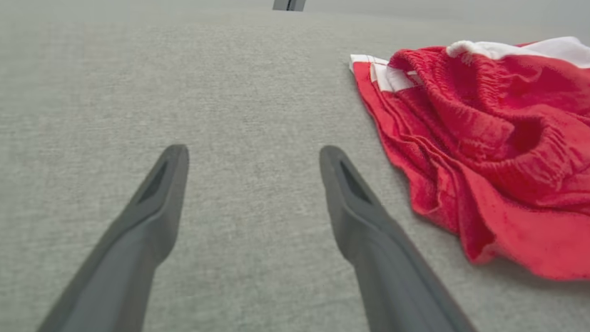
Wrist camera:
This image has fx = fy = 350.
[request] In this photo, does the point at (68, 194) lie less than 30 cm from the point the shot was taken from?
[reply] yes
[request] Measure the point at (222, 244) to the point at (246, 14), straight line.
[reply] 24.2 cm
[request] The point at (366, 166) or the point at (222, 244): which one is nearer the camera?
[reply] the point at (222, 244)
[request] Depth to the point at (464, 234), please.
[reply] 16.9 cm
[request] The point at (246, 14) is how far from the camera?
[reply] 31.2 cm
